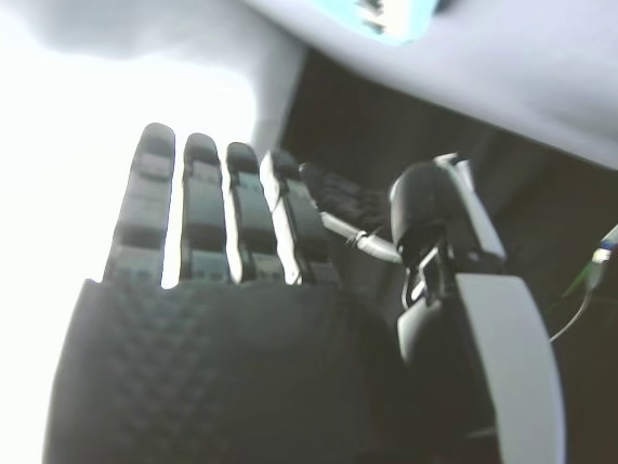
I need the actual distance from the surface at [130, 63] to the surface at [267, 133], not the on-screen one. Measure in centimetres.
25.7 cm
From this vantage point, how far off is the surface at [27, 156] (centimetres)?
40.0 cm
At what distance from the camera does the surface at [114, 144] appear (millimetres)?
465 mm
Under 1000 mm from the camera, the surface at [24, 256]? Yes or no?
Yes
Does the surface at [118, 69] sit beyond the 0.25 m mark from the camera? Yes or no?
Yes
